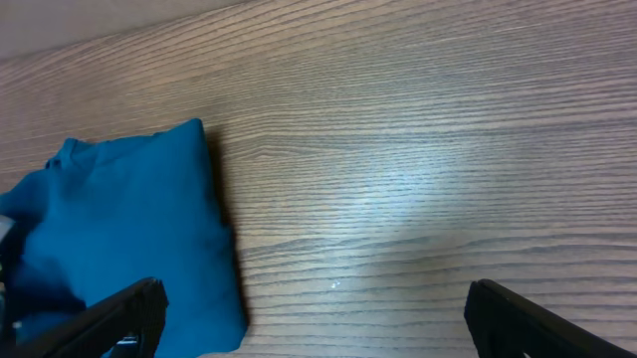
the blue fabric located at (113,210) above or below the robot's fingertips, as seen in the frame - above
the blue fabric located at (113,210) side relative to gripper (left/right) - left
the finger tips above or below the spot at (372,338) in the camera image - above
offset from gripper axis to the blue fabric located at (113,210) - 194 mm to the left, then 84 mm down
